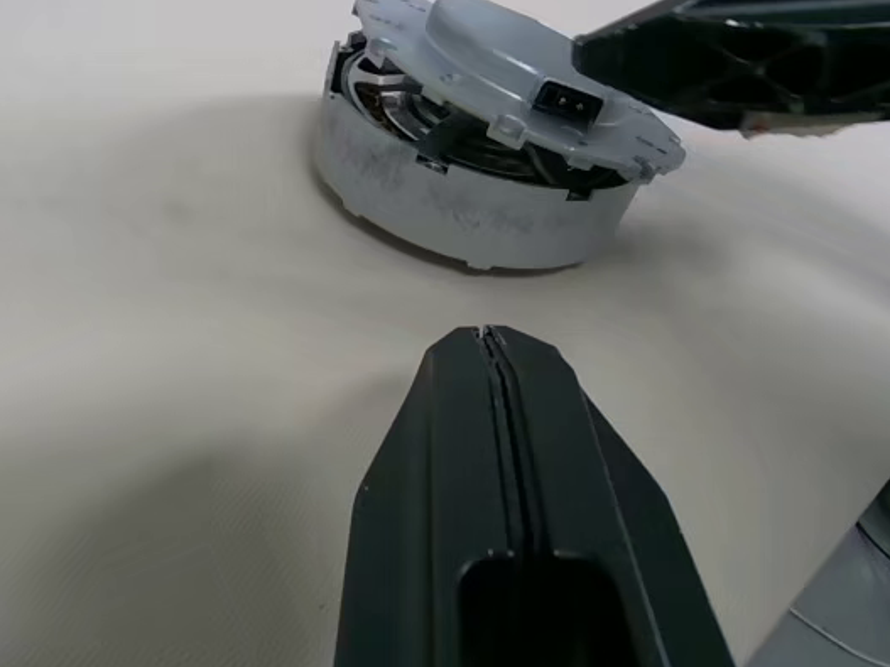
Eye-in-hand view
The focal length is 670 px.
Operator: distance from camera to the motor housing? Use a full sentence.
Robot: The distance between the camera and the motor housing comes out to 15.6 cm.
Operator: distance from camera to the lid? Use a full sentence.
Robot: The distance between the camera and the lid comes out to 15.4 cm.
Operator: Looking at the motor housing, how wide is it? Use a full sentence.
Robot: In reality, the motor housing is 8.5 cm wide.
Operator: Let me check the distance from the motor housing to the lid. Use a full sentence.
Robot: A straight line from the motor housing to the lid would be 3.7 cm long.
